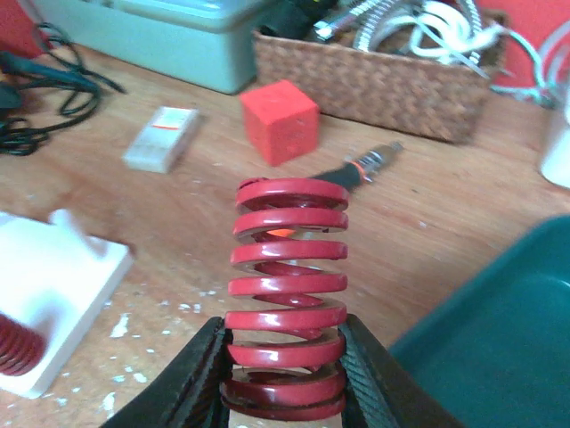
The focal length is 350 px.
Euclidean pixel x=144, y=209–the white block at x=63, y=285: 0.100 meters.
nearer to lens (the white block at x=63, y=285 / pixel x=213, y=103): The white block at x=63, y=285.
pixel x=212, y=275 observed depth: 0.289 meters.
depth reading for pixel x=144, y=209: 0.341 meters.
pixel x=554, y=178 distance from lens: 0.336 meters.
